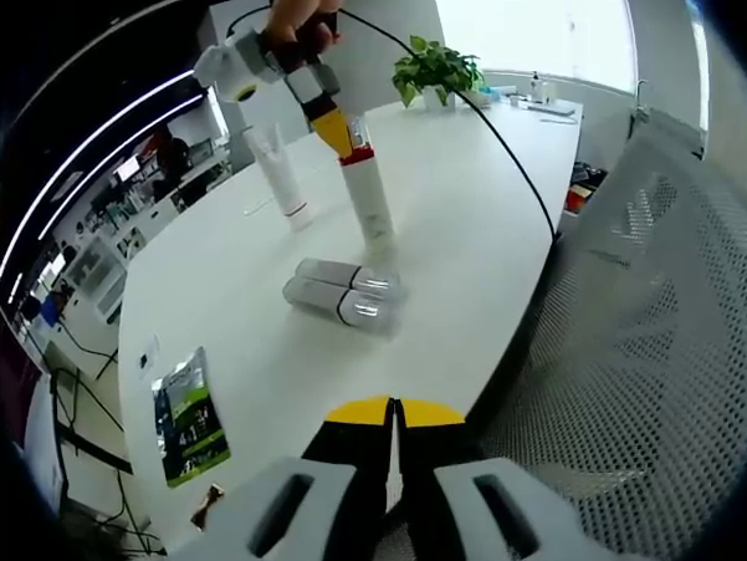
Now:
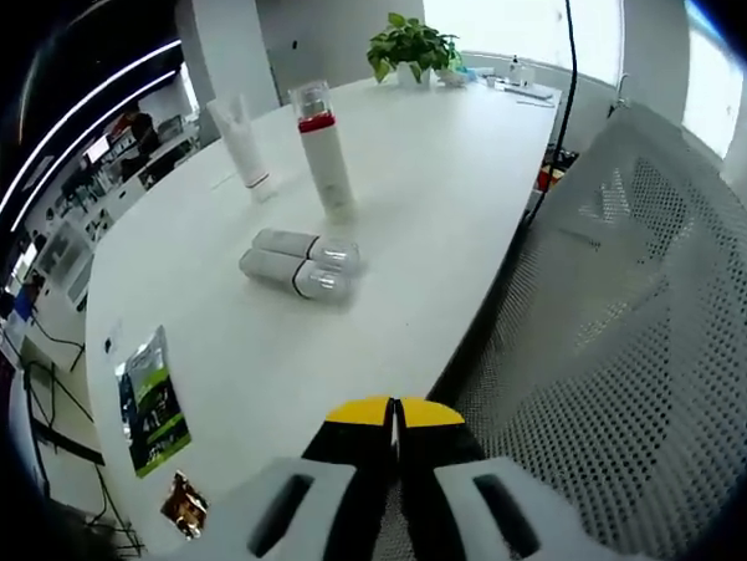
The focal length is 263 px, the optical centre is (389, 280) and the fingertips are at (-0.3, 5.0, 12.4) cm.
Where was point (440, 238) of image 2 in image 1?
[476, 265]
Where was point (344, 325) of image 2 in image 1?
[388, 352]
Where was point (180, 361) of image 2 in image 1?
[222, 381]
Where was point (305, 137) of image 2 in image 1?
[345, 169]
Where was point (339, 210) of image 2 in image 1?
[379, 239]
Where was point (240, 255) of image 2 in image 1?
[283, 283]
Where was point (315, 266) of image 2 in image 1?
[358, 295]
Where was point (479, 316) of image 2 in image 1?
[514, 341]
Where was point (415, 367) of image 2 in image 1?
[454, 390]
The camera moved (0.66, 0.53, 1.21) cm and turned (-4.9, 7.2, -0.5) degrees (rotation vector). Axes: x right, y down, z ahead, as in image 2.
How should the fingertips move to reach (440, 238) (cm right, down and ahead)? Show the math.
In image 1: (476, 265)
Lens distortion: small
With the camera's turn undone = (476, 265) rotated by (4.9, -7.2, 0.5) degrees = (441, 244)
Disparity in y = 244 - 238 = 6 px, too small to triangulate
Depth ~ 26.7 cm
Right of the camera ~ 5.3 cm
Down from the camera ~ -4.4 cm
Offset = (right, down, depth) - fingertips = (5.3, -4.4, 26.7) - (-0.3, 5.0, 12.4) = (5.6, -9.4, 14.3) cm
Between the fingers? no
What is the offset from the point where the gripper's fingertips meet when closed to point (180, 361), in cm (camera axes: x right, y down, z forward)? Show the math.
In image 1: (222, 381)
Lens distortion: too large to triangulate
Depth ~ 19.8 cm
Right of the camera ~ -21.7 cm
Down from the camera ~ 8.4 cm
Offset = (right, down, depth) - fingertips = (-21.7, 8.4, 19.8) - (-0.3, 5.0, 12.4) = (-21.4, 3.4, 7.4) cm
Between the fingers? no
